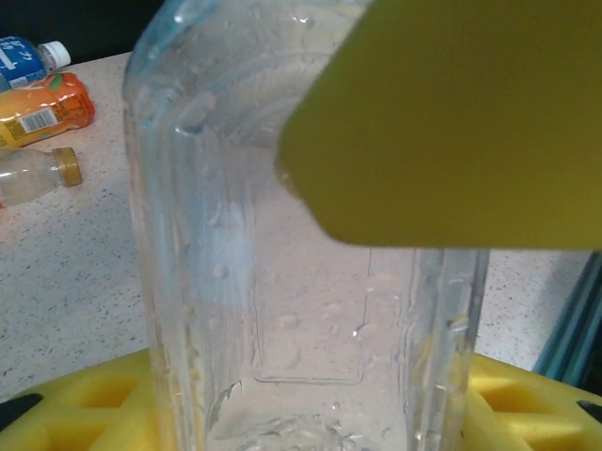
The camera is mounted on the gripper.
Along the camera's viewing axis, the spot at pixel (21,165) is 13.9 inches out.
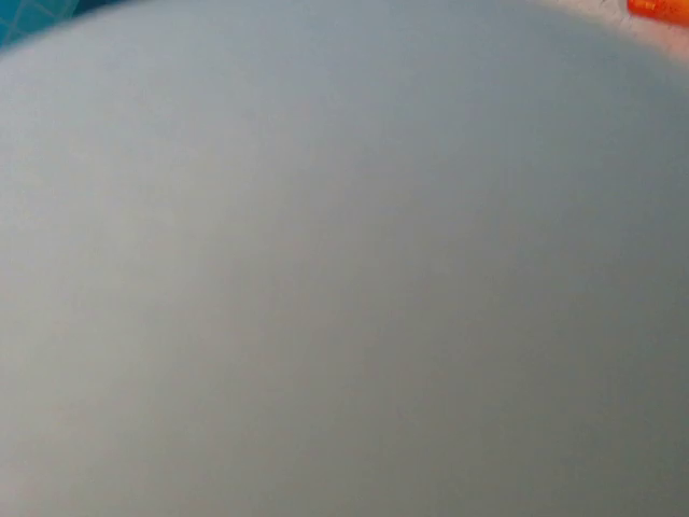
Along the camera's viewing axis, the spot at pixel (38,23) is 20.2 inches out.
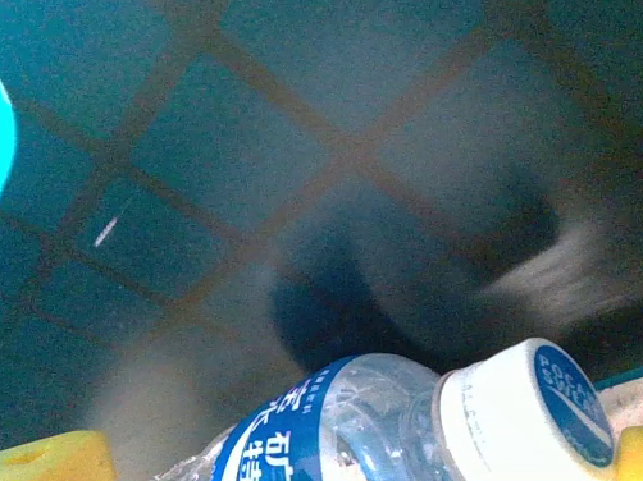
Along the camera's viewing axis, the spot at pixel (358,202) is 4.2 inches out.
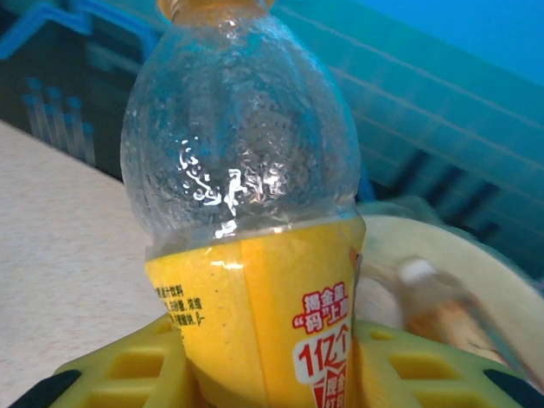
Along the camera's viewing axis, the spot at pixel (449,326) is 10.1 inches out.
